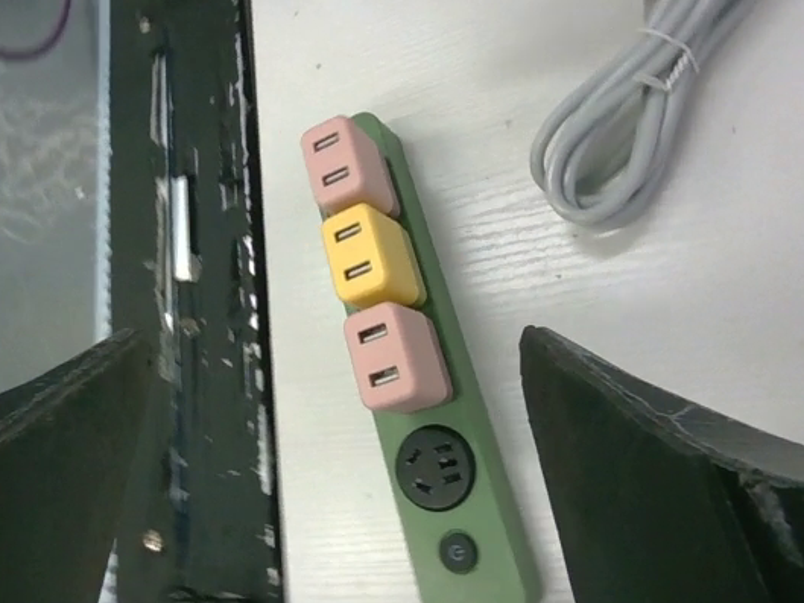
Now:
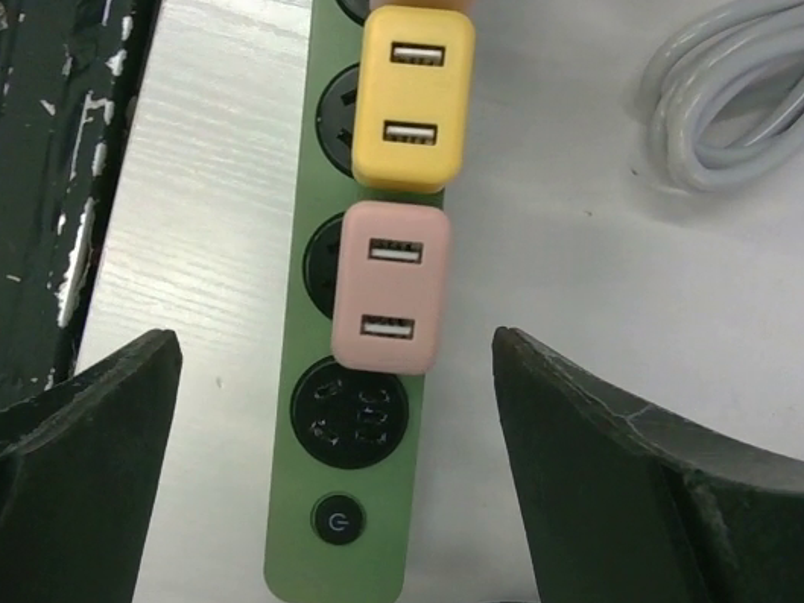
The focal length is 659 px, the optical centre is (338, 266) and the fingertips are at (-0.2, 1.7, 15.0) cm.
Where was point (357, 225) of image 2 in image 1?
[349, 328]
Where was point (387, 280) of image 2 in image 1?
[375, 350]
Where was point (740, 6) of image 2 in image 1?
[554, 114]
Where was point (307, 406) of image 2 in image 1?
[406, 473]
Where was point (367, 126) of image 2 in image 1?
[337, 278]
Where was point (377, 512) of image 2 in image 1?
[482, 535]
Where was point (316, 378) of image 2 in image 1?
[404, 452]
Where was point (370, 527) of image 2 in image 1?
[481, 550]
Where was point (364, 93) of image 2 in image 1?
[331, 263]
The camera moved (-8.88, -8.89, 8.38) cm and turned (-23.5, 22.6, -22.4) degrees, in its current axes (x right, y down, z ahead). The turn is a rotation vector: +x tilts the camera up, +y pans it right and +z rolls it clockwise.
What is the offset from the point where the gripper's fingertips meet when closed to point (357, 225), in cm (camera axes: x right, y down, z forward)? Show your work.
In image 1: (349, 328)
Lens distortion: small
Corrected for the turn = (349, 328) rotated by (23.5, -22.6, 22.4) degrees = (103, -10)
Parallax in x = 103 - 357 = -254 px
Pixels from centre = 103 - 338 = -235 px
Depth = (focal length * move right - pixels from centre * move ahead) / parallax = (659 * (-8.88) - (-235) * 8.38) / (-254) = (-5851.92 - (-1969.3)) / (-254) = -3882.62 / (-254) = 15.3 cm
Right of the camera = (x - centre x) * depth / focal length = (357 - 338) * 15.3 / 659 = 0.4 cm
Down from the camera = (y - centre y) * depth / focal length = (225 - 266) * 15.3 / 659 = -1.0 cm
Offset = (right, down, depth) - fingertips = (0.4, -1.0, 15.3) - (-0.2, 1.7, 15.0) = (0.6, -2.7, 0.3) cm
Between the fingers? no
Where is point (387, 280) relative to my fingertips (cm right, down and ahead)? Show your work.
In image 1: (375, 350)
Lens distortion: small
Corrected for the turn = (375, 350) rotated by (23.5, -22.6, 22.4) degrees = (124, 27)
Parallax in x = 124 - 387 = -263 px
Pixels from centre = 124 - 338 = -214 px
Depth = (focal length * move right - pixels from centre * move ahead) / parallax = (659 * (-8.88) - (-214) * 8.38) / (-263) = (-5851.92 - (-1793.32)) / (-263) = -4058.6 / (-263) = 15.4 cm
Right of the camera = (x - centre x) * depth / focal length = (387 - 338) * 15.4 / 659 = 1.1 cm
Down from the camera = (y - centre y) * depth / focal length = (280 - 266) * 15.4 / 659 = 0.3 cm
Offset = (right, down, depth) - fingertips = (1.1, 0.3, 15.4) - (-0.2, 1.7, 15.0) = (1.3, -1.4, 0.4) cm
Between the fingers? maybe
